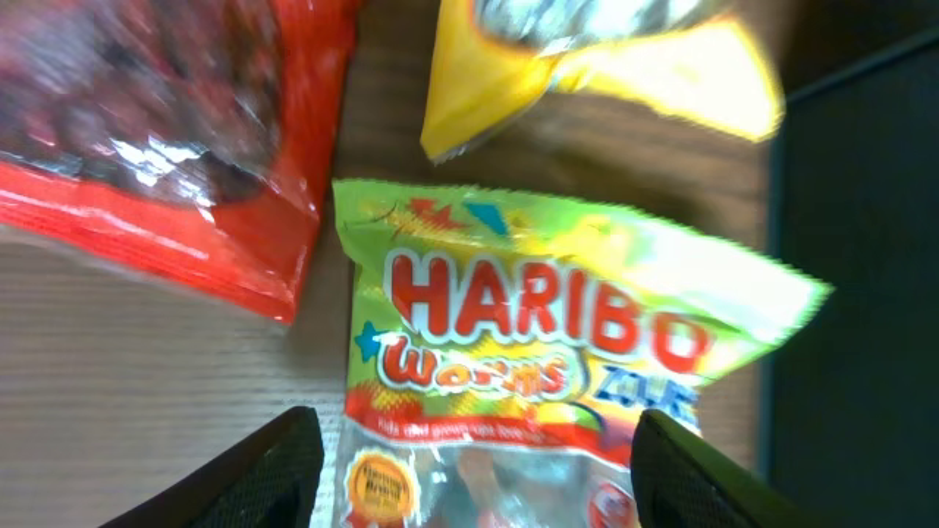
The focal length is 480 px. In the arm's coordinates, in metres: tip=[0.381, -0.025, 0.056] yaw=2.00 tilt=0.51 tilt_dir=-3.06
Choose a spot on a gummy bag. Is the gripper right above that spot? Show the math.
Gummy bag: pixel (552, 310)
Spot straight below the gripper: (438, 378)
Offset right in the image ≈ 0.033 m
Offset up in the image ≈ 0.021 m
Image right, in the arm's axes = (cos(yaw), sin(yaw)) = (cos(2.00), sin(2.00)) = (-0.416, 0.909)
Image up, in the arm's axes = (-sin(yaw), cos(yaw)) = (-0.909, -0.416)
Move = offset right × image right + offset up × image up = 0.033 × (-0.416, 0.909) + 0.021 × (-0.909, -0.416) = (-0.033, 0.021) m
New position = tip + move = (0.381, -0.025) + (-0.033, 0.021) = (0.348, -0.004) m
Distance to move = √((-0.033)² + 0.021²) = 0.039 m
Lined up (within 0.02 m)? 0.039 ≥ 0.02, so no
